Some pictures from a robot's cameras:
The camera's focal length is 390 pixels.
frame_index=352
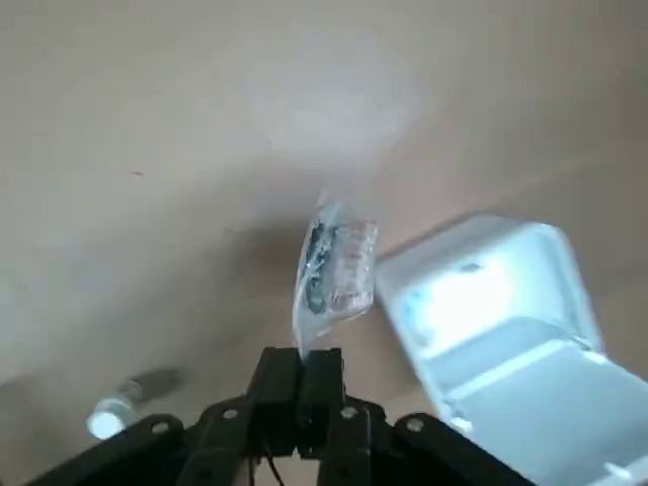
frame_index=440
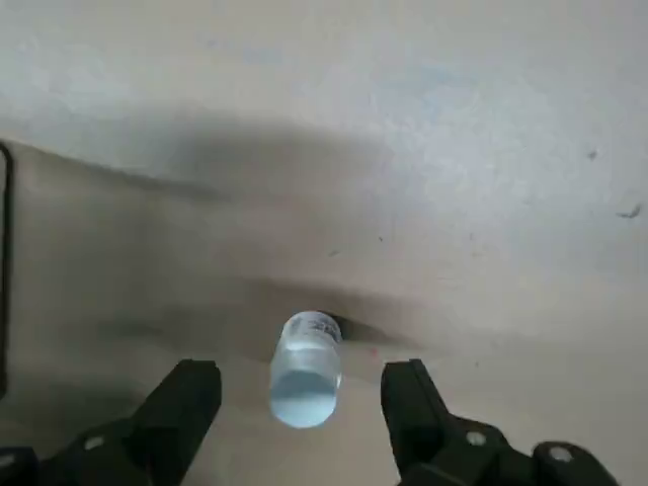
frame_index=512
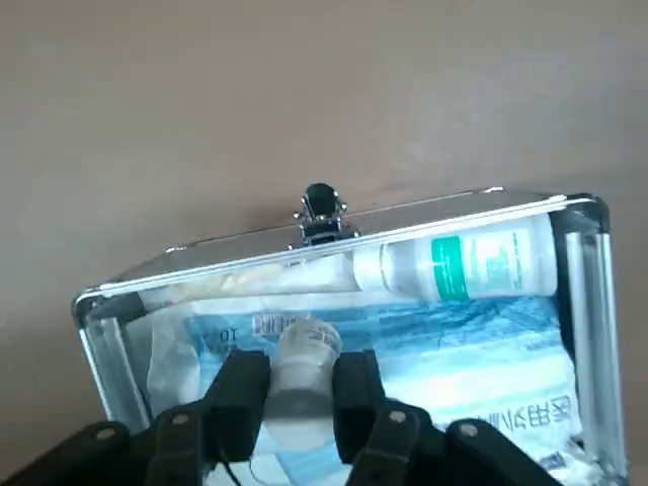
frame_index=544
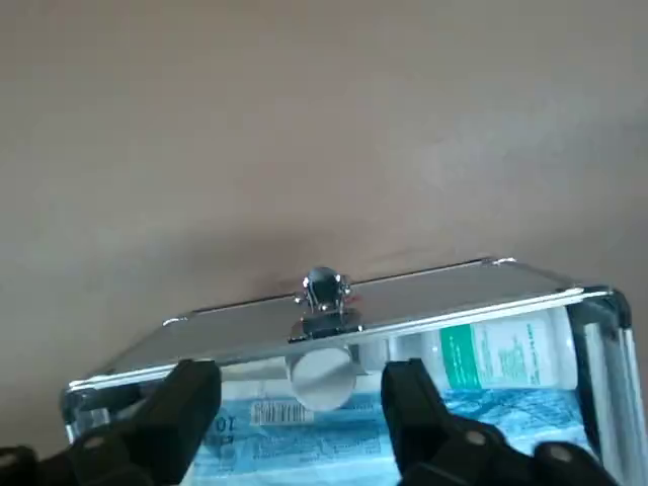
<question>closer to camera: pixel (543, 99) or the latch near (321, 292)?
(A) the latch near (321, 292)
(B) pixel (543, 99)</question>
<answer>(A)</answer>
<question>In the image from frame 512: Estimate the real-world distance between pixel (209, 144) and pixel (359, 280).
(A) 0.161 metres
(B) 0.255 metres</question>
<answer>(A)</answer>
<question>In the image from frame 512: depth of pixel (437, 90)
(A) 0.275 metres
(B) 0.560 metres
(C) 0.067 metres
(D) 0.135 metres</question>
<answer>(A)</answer>
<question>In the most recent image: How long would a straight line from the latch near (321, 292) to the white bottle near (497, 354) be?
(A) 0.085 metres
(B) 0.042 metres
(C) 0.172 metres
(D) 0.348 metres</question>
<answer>(A)</answer>
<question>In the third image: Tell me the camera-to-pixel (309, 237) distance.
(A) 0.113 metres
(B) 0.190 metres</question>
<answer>(B)</answer>
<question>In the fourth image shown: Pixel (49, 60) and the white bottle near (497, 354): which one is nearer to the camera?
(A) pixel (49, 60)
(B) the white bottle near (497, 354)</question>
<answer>(B)</answer>
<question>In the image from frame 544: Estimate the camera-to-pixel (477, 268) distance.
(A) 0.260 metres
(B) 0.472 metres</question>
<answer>(A)</answer>
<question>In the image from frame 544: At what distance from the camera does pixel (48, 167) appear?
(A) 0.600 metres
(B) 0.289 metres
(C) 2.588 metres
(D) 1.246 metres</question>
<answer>(B)</answer>
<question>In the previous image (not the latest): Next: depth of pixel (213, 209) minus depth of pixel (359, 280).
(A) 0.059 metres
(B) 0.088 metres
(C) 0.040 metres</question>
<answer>(B)</answer>
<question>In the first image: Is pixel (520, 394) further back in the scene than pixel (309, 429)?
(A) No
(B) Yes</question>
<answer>(B)</answer>
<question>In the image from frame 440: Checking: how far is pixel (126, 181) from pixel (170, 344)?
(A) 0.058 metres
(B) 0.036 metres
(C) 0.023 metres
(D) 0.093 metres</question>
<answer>(D)</answer>
